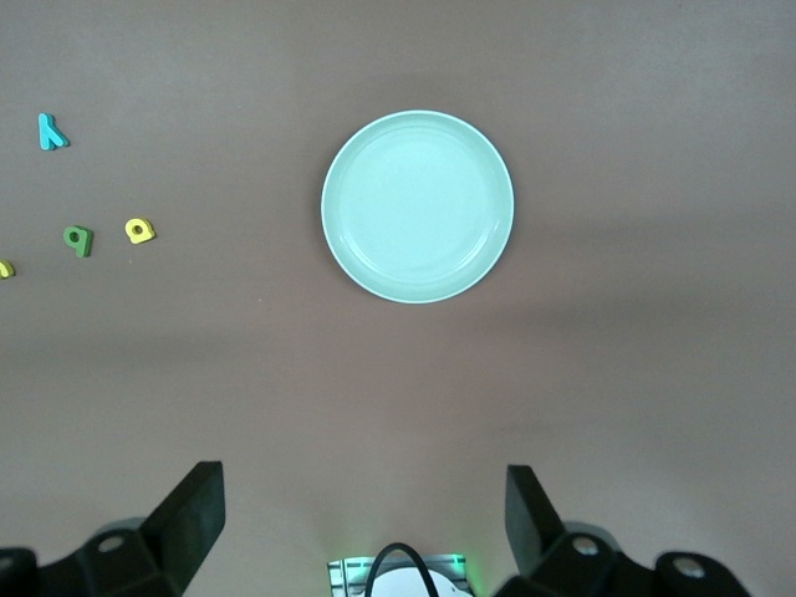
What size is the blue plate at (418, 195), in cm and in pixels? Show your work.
Physical span ≈ 19.8 cm
Opposite edges: (321, 207), (513, 207)
Span in the image = 513 - 321 = 192 px
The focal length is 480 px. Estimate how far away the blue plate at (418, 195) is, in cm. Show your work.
Depth = focal length · physical span / span in the image = 480 · 19.8 / 192 = 49.5 cm
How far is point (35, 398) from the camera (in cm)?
59.0
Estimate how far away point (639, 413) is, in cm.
60.6
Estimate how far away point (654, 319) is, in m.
0.564
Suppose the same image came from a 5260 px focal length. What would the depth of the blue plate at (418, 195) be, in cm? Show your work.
Depth = focal length · physical span / span in the image = 5260 · 19.8 / 192 = 542.4 cm
